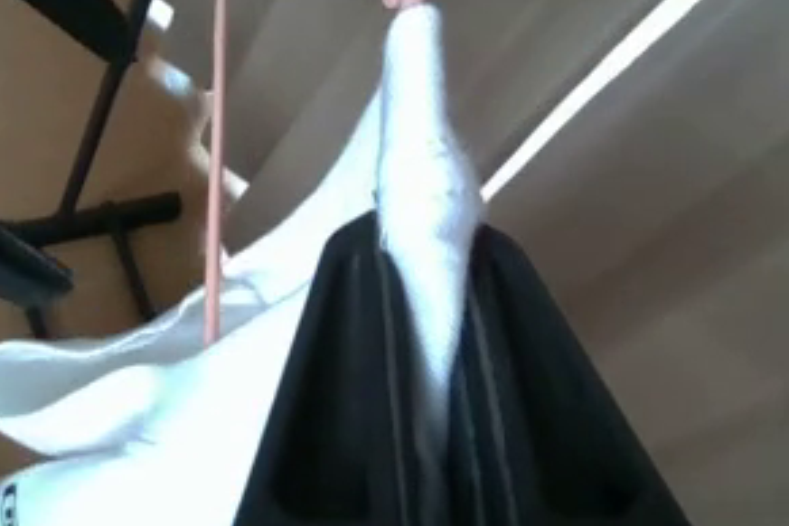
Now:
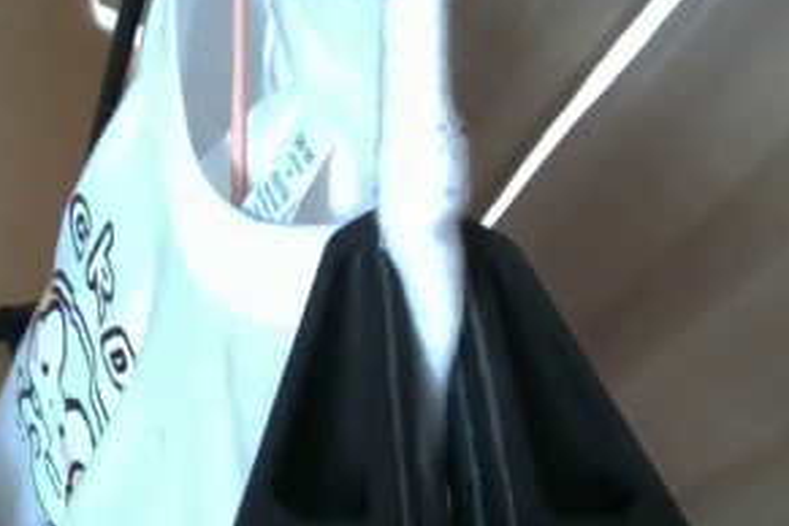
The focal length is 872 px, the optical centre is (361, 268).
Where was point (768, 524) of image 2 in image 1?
[743, 486]
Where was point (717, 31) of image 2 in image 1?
[747, 16]
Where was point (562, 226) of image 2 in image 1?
[573, 189]
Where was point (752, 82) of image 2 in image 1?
[776, 70]
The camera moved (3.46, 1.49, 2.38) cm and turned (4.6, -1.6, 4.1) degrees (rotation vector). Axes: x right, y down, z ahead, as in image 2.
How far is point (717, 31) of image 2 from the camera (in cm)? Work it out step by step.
In image 1: (747, 16)
Lens distortion: small
Without the rotation = (747, 16) rotated by (-4.6, 1.6, -4.1) degrees = (752, 60)
Disparity in x = 752 - 717 = 35 px
Pixels from centre = 752 - 361 = 391 px
Depth = (focal length · move right - pixels from centre · move ahead) / disparity = (872 · 3.46 - 391 · 2.38) / 35 = (3017.12 - 930.58) / 35 = 2086.54 / 35 = 59.6 cm
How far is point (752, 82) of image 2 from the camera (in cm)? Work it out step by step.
In image 1: (776, 70)
Lens distortion: small
Without the rotation = (776, 70) rotated by (-4.6, 1.6, -4.1) degrees = (786, 110)
Disparity in x = 786 - 752 = 34 px
Pixels from centre = 786 - 361 = 425 px
Depth = (focal length · move right - pixels from centre · move ahead) / disparity = (872 · 3.46 - 425 · 2.38) / 34 = (3017.12 - 1011.5) / 34 = 2005.62 / 34 = 59.0 cm
